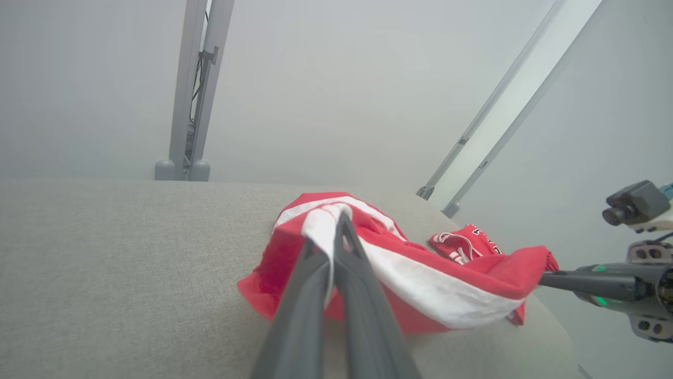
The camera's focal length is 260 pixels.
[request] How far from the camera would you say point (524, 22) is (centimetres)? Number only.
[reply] 87.7
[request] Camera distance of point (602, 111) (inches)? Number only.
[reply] 31.2
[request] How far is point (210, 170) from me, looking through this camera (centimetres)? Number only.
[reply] 67.1
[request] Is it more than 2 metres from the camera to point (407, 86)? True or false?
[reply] False
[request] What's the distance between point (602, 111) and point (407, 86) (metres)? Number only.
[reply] 0.634
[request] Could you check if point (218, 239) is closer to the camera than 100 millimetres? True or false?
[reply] False
